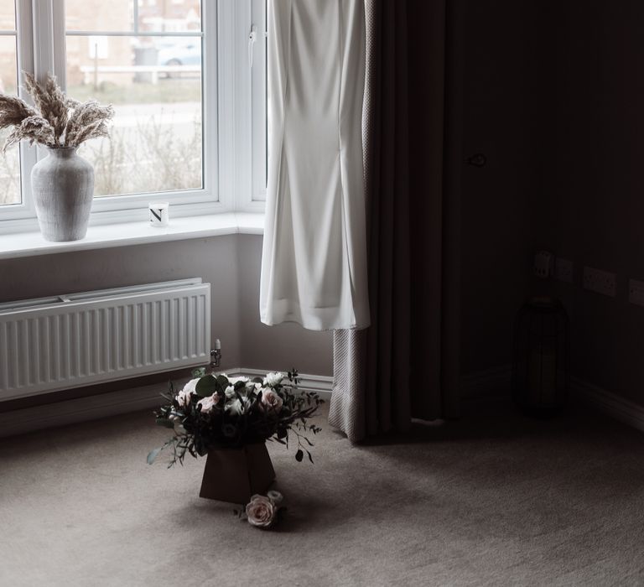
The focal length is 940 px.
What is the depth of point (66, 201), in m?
3.322
